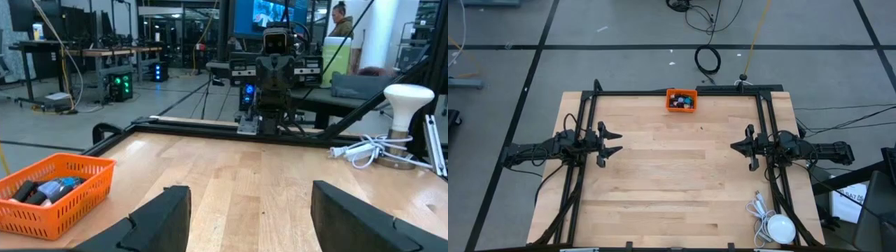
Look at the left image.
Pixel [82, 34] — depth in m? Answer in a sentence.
It's 3.754 m away.
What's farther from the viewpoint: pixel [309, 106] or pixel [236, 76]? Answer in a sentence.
Pixel [309, 106], it's more distant.
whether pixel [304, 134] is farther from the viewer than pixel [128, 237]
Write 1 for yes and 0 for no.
1
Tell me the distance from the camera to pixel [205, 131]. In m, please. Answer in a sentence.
The depth is 0.775 m.
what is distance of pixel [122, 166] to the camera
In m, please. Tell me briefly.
Looks like 0.579 m.
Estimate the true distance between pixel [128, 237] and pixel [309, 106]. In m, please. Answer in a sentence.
I get 1.114 m.
